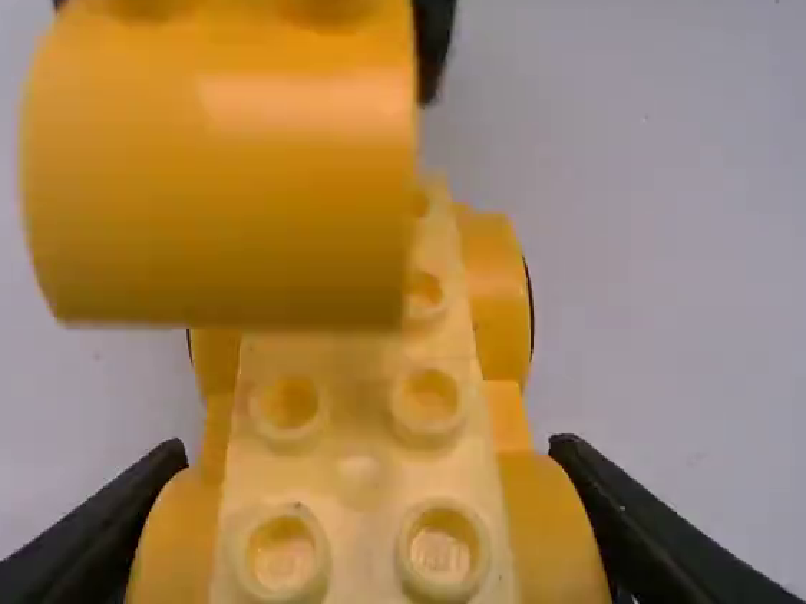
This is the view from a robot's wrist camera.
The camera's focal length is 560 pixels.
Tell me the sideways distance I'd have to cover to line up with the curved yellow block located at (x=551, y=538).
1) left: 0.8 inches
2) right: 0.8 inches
2
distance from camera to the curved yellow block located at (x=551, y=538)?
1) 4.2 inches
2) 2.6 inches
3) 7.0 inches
2
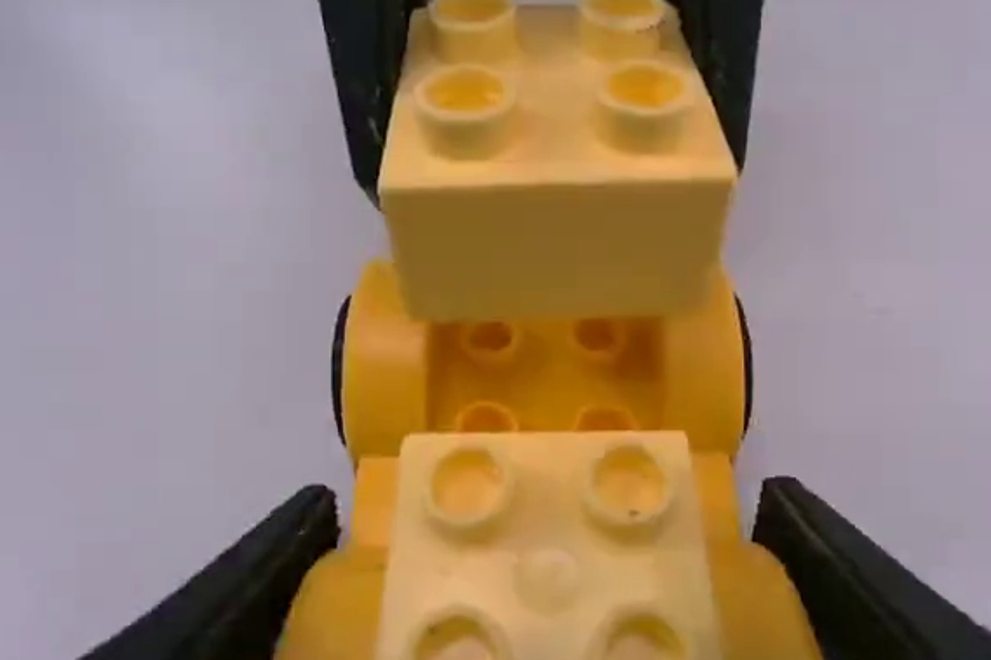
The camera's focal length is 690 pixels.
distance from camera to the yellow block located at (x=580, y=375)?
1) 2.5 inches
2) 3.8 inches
2
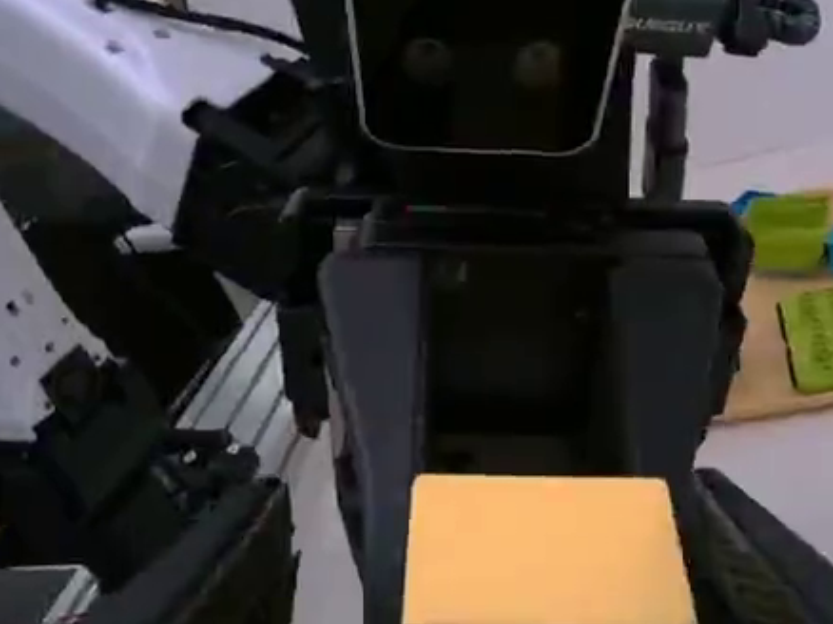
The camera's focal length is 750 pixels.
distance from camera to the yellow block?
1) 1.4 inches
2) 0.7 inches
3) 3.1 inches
3
